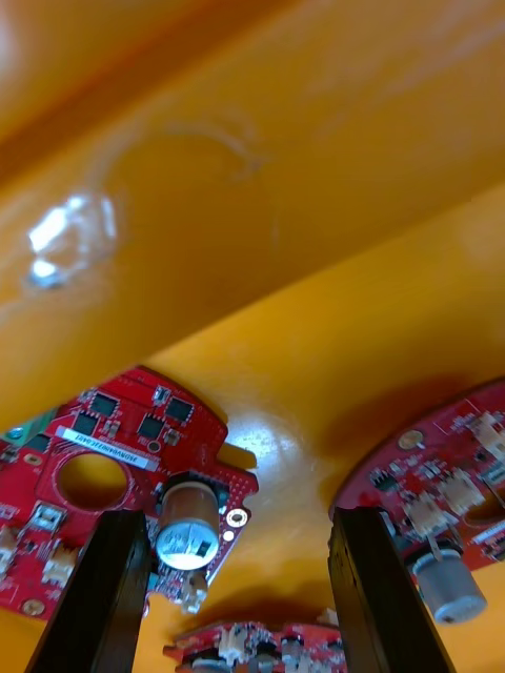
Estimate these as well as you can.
Seen from the camera, the red circuit board at column 137, row 421 lies at a depth of 4 in.
Relative to the spot at column 380, row 251, the spot at column 101, row 489 is further back by 1 in.
The distance from the camera to the spot at column 365, row 341 comes out to 4 in.
Seen from the camera, the spot at column 81, row 409 lies at a depth of 4 in.
The photo places the spot at column 248, row 655 at a depth of 6 in.
The spot at column 65, row 572 appears at a camera distance of 4 in.
The distance from the camera to the spot at column 314, row 495 is 5 in.
